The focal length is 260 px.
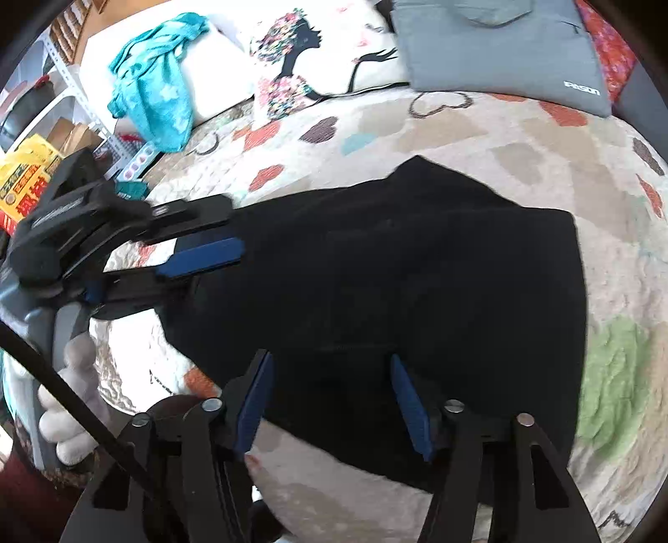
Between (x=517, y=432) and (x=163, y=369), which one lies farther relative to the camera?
(x=163, y=369)

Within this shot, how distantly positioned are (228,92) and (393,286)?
732 mm

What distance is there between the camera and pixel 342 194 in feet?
0.659

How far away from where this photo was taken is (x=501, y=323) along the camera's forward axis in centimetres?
11.9

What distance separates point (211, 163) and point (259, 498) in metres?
0.577

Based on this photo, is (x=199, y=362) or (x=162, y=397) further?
(x=162, y=397)

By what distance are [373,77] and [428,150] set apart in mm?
251

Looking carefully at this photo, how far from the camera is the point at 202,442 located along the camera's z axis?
56 mm

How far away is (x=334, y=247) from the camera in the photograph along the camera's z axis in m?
0.176

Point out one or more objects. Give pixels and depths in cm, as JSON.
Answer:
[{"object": "black pants", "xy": [418, 272], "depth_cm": 14.9}]

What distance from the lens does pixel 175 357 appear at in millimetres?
246

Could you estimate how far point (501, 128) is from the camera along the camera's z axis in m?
0.211

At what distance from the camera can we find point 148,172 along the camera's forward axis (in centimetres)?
52.0

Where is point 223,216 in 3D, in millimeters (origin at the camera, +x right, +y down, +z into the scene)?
(-54, -36, 118)

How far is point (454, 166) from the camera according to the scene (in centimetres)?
20.9

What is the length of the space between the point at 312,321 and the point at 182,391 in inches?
7.43

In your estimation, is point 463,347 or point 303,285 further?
point 303,285

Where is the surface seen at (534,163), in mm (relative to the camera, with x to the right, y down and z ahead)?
(201, -123, 172)
